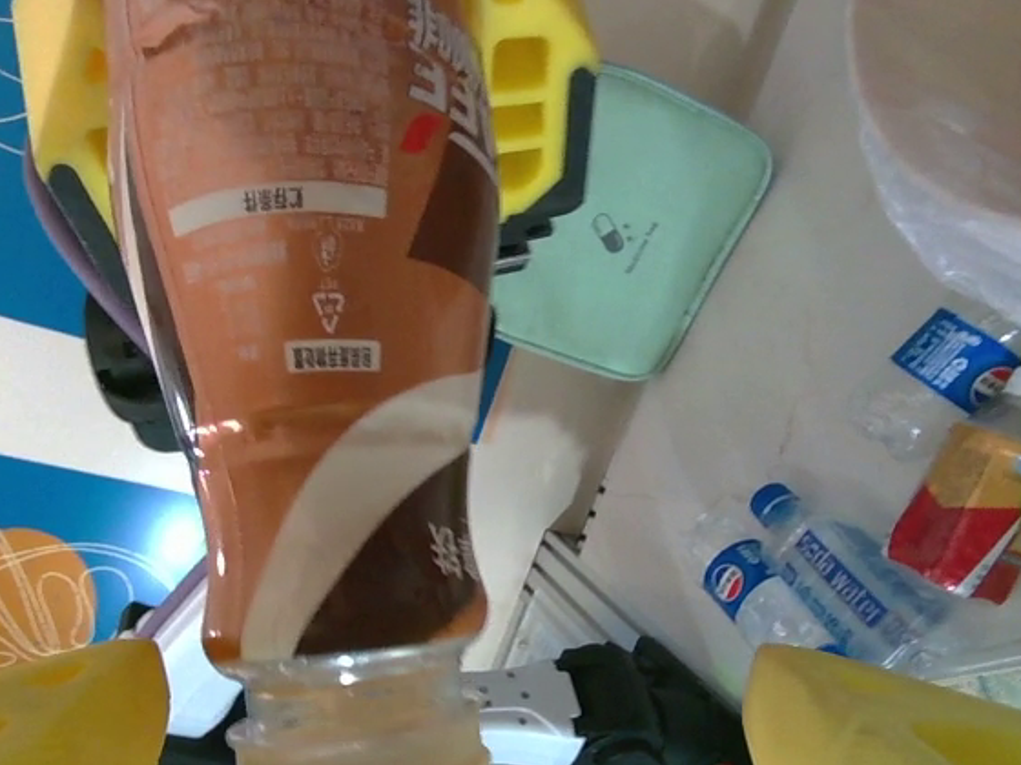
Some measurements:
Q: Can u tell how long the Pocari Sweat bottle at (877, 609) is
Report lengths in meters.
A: 0.131
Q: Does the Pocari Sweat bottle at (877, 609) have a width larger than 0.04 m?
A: yes
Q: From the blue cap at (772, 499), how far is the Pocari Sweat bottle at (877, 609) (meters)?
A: 0.118
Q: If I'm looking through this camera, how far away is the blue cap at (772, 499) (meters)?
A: 0.526
